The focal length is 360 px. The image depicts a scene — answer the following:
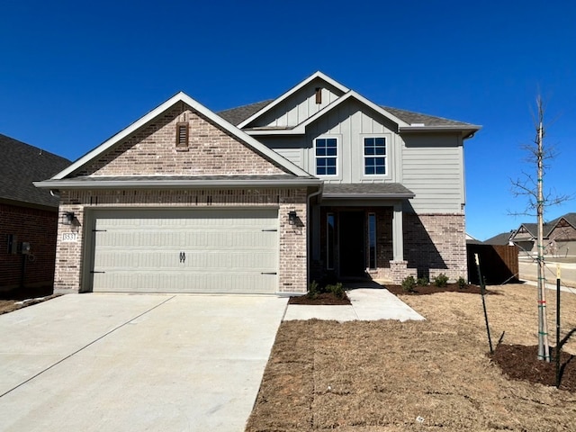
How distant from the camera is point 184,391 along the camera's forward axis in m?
4.20

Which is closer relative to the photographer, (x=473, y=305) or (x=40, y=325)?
(x=40, y=325)

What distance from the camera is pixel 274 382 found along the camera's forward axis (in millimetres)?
4383

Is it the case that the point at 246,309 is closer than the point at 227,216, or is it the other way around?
the point at 246,309

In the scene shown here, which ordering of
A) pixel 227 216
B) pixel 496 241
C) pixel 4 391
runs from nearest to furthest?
pixel 4 391, pixel 227 216, pixel 496 241

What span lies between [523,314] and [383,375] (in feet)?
18.8

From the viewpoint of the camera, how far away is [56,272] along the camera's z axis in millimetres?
9836

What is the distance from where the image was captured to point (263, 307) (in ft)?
27.4

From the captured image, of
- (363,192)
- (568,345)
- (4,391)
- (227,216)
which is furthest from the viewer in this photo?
(363,192)

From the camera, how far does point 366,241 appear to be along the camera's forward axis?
45.2 ft

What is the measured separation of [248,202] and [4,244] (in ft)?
24.6

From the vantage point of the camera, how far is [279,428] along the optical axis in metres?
3.37

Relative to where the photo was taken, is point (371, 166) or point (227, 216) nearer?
point (227, 216)

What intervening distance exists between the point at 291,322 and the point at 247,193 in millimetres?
4037

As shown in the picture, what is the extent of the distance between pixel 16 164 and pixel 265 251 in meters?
10.2

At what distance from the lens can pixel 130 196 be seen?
10000mm

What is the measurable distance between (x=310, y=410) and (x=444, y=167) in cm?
1251

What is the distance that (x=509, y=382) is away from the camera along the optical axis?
4.40 m

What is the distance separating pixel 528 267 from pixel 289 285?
94.4ft

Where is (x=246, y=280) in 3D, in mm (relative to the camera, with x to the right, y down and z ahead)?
(-1121, 1724, 9758)

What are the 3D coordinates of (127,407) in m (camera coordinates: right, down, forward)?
(-1.68, 2.00, 3.81)

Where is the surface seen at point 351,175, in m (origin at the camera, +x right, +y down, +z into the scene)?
(2.49, -1.57, 14.30)

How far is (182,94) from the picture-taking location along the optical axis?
1034cm
